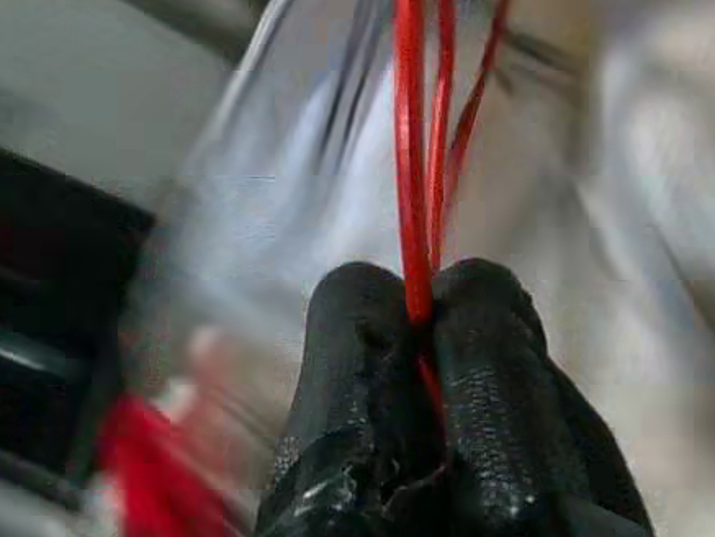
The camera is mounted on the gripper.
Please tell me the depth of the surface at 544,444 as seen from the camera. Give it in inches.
2.4

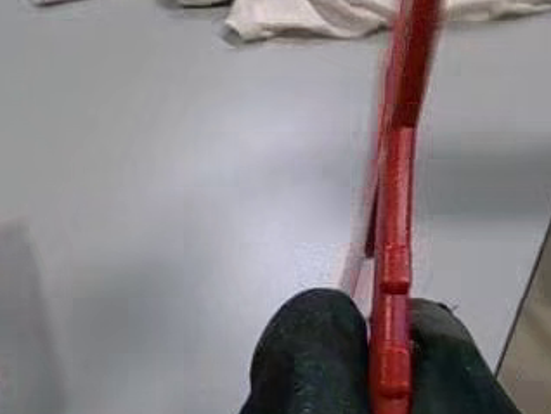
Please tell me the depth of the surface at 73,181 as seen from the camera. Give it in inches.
14.1

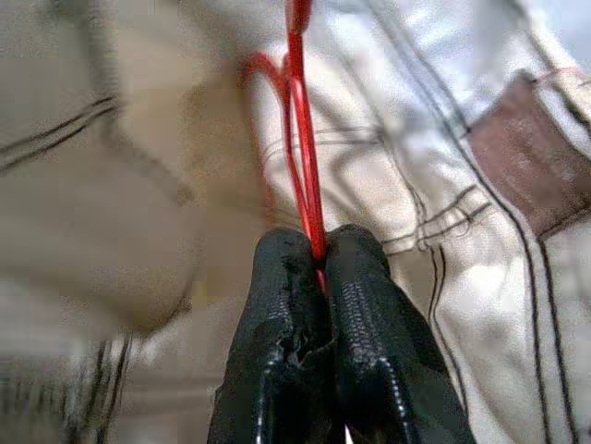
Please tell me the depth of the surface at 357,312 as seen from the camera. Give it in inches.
2.4

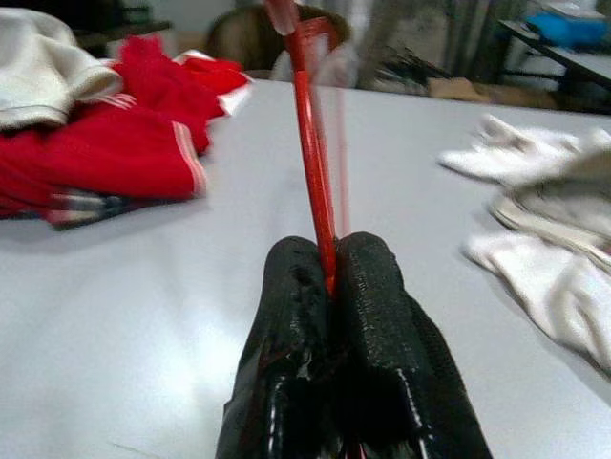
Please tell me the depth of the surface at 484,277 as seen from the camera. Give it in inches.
10.0

